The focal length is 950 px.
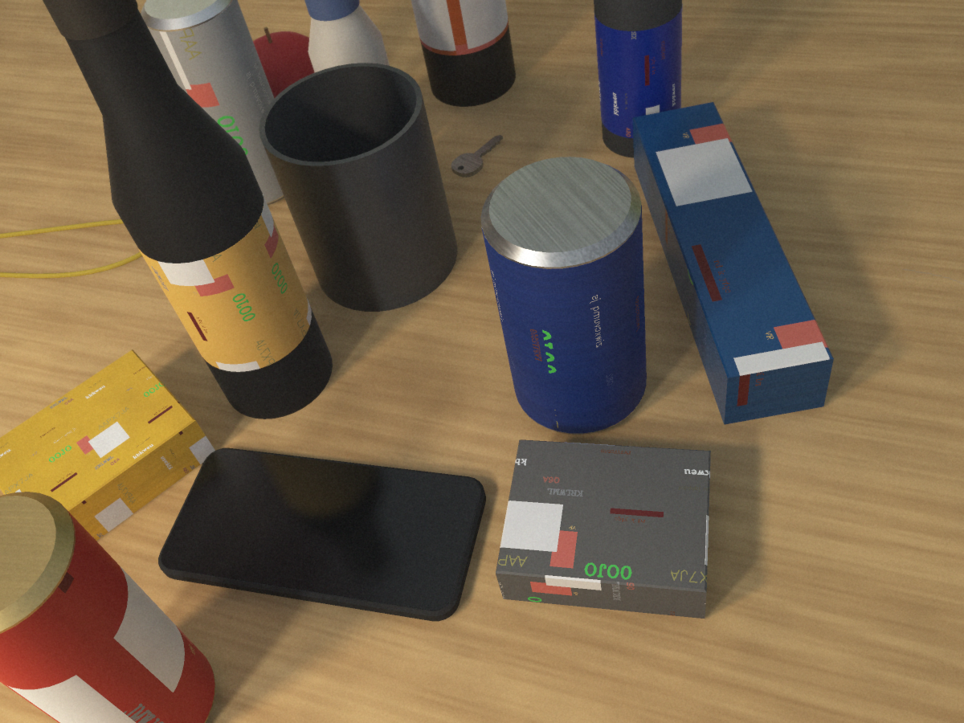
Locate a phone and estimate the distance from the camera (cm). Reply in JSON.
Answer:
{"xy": [328, 533], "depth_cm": 43.8}

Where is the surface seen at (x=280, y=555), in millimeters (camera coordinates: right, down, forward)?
(-92, 89, 434)

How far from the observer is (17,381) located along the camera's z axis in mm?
543

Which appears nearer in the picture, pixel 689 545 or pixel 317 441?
pixel 689 545

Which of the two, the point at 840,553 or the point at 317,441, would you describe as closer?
the point at 840,553

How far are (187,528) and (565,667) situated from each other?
19.1cm

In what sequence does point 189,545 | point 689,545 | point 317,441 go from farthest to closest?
1. point 317,441
2. point 189,545
3. point 689,545

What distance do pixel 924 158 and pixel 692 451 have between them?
261mm

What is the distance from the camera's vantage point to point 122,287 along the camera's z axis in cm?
58.1

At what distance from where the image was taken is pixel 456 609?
0.411 meters

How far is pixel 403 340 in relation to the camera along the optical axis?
1.700 ft

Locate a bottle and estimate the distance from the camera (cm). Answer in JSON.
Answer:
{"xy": [198, 216], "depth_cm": 39.3}

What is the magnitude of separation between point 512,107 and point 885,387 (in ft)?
1.023

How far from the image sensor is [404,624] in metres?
0.412

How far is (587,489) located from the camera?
411 mm

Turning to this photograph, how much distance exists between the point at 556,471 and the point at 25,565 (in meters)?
0.214

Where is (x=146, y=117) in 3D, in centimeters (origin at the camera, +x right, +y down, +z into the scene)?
(-13.1, -9.5, 37.0)

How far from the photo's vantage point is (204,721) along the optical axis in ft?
1.287

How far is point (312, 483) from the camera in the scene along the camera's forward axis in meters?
0.457
